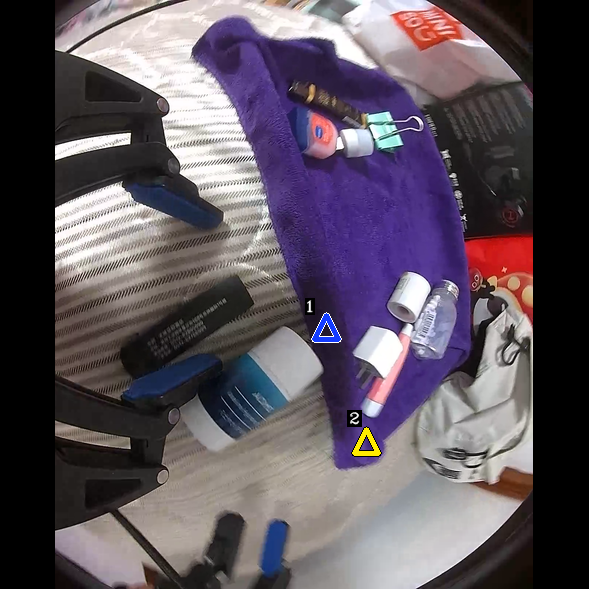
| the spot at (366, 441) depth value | 135 millimetres |
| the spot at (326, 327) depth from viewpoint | 119 millimetres |
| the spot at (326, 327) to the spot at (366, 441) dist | 105 millimetres |
